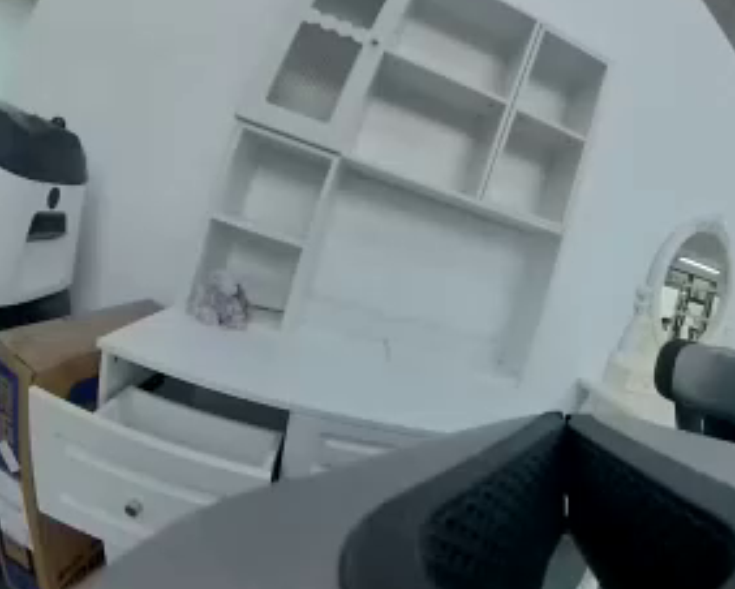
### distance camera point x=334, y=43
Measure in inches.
Depth: 39.9 in.

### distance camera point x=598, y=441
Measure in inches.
Depth: 3.3 in.

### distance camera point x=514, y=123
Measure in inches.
Depth: 45.4 in.

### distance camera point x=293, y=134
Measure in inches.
Depth: 41.2 in.

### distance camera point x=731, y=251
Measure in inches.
Depth: 51.9 in.

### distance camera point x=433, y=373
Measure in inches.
Depth: 45.8 in.

